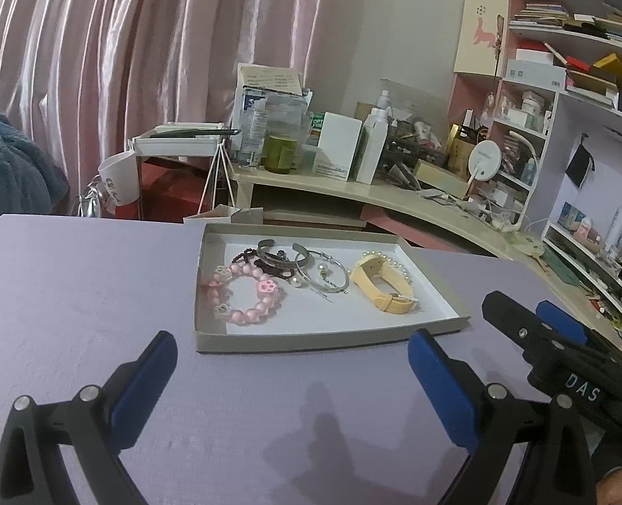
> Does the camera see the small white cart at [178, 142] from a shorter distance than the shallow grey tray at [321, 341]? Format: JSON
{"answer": false}
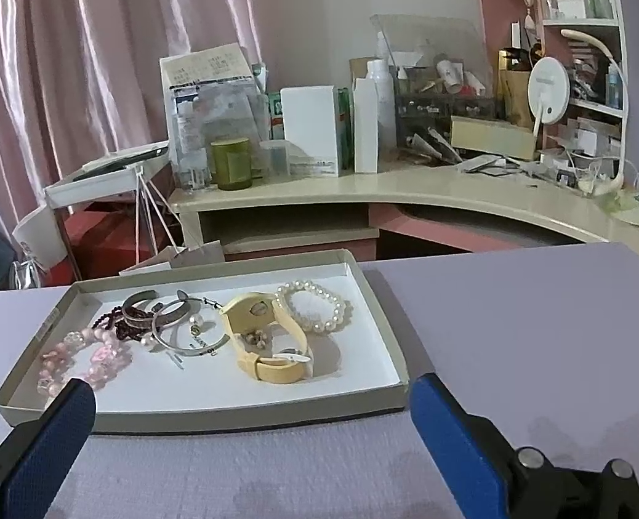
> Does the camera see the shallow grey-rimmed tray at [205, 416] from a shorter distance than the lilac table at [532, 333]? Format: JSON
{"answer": true}
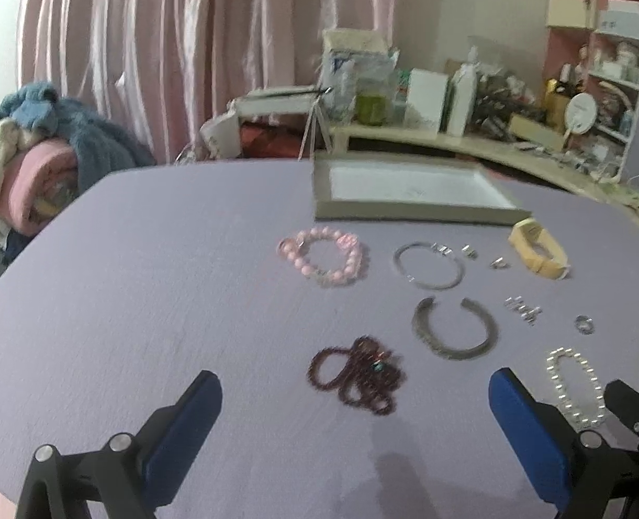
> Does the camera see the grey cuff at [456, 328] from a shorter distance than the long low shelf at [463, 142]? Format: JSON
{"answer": true}
